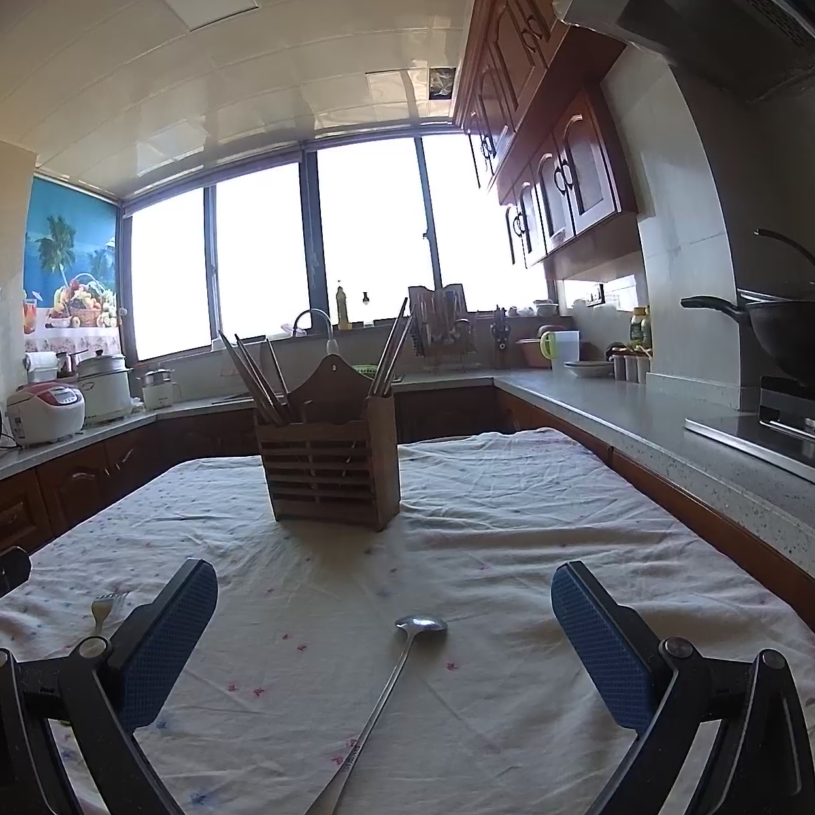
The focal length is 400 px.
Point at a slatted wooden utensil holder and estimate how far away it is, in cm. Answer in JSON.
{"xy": [331, 466], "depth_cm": 40.0}
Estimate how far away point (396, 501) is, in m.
0.431
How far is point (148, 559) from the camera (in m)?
0.353
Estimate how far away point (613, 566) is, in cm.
26.5
